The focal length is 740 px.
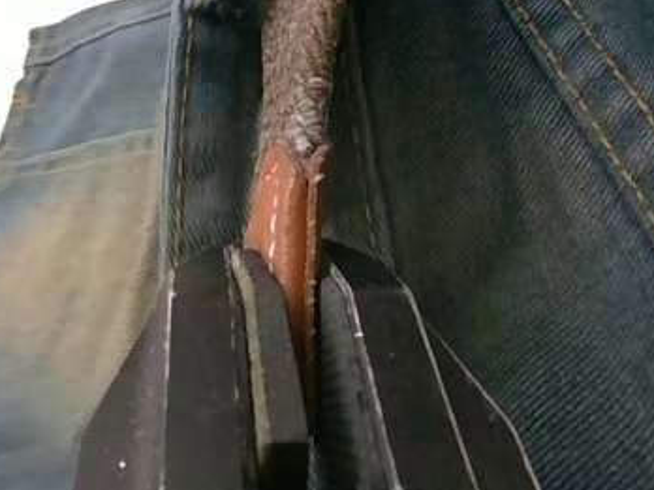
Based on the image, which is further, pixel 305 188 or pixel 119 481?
pixel 305 188

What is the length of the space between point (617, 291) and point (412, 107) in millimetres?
50

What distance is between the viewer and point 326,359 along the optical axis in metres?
0.074

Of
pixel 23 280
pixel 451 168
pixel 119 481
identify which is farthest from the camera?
pixel 23 280

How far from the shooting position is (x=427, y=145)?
12.7 cm

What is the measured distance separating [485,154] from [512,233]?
16mm

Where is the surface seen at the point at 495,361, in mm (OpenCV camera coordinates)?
(22, 16, 103)

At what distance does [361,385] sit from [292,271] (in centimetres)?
1.8

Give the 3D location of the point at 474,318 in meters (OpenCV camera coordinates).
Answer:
(0.020, 0.010, 0.108)

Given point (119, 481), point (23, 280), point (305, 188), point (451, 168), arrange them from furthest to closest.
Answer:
point (23, 280) → point (451, 168) → point (305, 188) → point (119, 481)

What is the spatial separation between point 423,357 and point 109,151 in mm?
200

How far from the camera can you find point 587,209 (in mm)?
107

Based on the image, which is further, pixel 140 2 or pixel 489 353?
pixel 140 2

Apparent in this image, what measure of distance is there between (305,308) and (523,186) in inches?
2.02

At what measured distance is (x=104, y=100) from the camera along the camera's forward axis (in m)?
0.273

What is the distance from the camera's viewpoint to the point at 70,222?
0.234m

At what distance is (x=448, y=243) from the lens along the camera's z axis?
0.116 metres

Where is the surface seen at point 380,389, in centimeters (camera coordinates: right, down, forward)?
(0.4, 1.2, 6.4)

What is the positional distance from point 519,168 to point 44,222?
0.586 ft

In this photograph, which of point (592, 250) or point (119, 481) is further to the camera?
point (592, 250)

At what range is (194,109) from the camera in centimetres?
13.2

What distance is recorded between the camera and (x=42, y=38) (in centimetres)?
34.4

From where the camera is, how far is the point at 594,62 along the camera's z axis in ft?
0.389
